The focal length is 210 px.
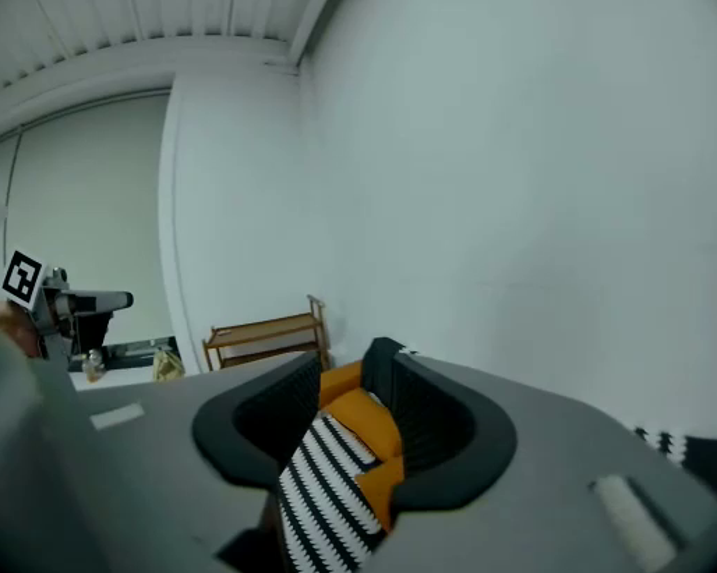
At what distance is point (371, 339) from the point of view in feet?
3.607

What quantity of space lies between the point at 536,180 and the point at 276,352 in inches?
61.25

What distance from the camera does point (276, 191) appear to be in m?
1.282

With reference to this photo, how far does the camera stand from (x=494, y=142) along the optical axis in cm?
39.6

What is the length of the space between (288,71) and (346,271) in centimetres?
173.3

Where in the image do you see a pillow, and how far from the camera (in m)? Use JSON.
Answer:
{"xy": [360, 428], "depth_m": 0.680}

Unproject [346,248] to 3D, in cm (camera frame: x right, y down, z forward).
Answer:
(-6.6, -20.8, 114.9)

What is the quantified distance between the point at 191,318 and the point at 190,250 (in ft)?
1.410

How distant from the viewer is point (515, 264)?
444 millimetres

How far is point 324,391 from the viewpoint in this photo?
2.805 ft

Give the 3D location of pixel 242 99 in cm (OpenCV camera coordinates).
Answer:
(-86.1, -133.5, 105.0)

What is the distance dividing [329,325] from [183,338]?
3.167 ft

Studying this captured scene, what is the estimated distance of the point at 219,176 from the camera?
1096mm

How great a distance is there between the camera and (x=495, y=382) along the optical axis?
7.4 cm

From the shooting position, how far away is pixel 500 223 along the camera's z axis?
0.452 meters

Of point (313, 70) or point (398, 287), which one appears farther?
point (313, 70)

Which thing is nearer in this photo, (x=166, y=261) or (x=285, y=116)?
(x=166, y=261)

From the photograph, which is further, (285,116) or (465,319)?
(285,116)
